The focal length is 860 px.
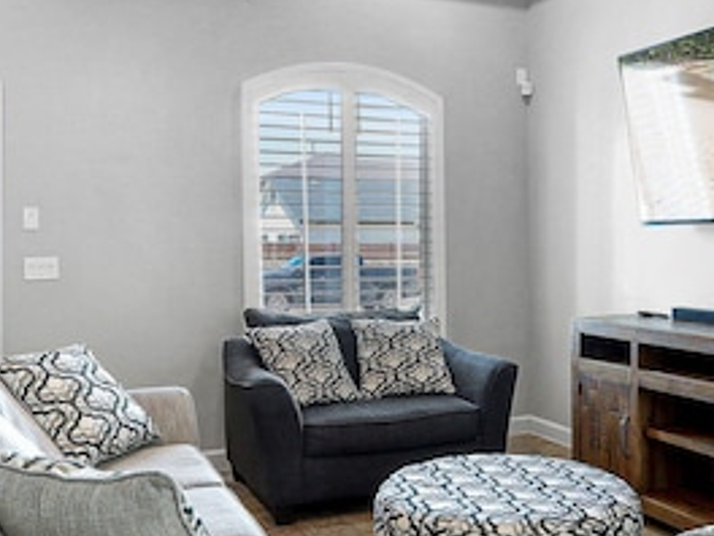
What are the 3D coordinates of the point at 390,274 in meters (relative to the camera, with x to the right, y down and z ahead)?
(0.22, 0.04, 5.31)

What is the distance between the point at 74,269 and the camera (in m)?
4.58

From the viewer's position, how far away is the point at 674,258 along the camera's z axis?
4.38m

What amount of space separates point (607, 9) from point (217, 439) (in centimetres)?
331

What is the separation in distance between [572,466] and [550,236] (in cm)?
255

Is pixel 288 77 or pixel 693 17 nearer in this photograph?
pixel 693 17

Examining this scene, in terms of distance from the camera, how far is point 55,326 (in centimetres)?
456

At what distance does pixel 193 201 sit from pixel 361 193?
102 cm

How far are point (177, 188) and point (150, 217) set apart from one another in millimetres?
219

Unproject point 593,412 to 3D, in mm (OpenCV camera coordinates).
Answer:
(1158, 700, 4134)

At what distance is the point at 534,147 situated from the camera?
18.3 ft

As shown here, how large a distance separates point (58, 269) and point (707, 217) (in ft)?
10.7

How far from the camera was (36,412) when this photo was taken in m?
3.16

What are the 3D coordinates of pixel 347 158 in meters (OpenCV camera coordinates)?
(-0.05, -0.67, 5.17)

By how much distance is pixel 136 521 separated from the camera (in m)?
1.57

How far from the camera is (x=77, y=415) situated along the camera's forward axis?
3.19 m

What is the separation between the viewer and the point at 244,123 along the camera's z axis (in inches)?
192

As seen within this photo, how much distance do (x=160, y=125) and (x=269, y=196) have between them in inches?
28.1

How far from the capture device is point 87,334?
4.63 m
